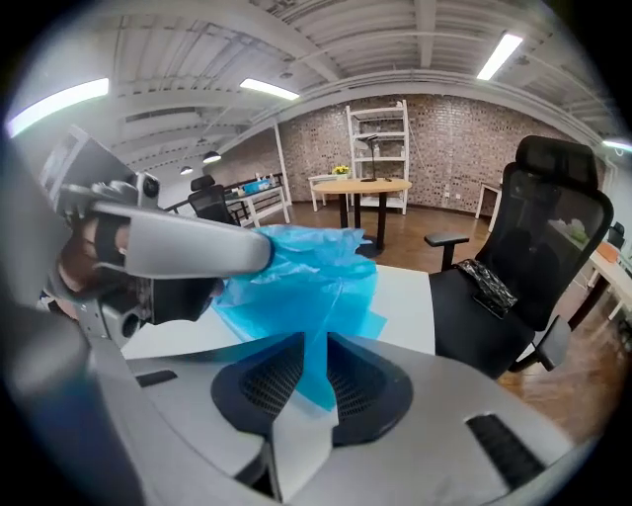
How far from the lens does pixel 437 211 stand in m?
2.53

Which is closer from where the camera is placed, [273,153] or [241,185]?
[241,185]

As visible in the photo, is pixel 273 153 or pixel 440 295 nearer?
pixel 440 295

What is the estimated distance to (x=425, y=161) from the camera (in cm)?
227.7

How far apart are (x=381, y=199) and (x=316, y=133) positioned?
2.93 m

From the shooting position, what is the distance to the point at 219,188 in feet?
5.73

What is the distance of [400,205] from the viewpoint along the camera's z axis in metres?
2.56

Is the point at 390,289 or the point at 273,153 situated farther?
the point at 273,153

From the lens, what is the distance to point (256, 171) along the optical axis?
4.34 meters

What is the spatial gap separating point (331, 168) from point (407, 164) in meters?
1.82

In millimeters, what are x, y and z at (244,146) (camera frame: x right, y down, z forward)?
(-2425, -3623, 3983)

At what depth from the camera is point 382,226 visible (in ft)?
4.94

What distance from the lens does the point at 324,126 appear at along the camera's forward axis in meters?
2.79

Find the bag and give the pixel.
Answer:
(307, 268)

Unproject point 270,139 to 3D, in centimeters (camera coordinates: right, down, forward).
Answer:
(-136.1, -333.0, 351.8)

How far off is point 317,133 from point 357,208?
2.64m

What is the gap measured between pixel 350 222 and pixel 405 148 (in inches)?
66.77

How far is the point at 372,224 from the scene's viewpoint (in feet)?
7.62
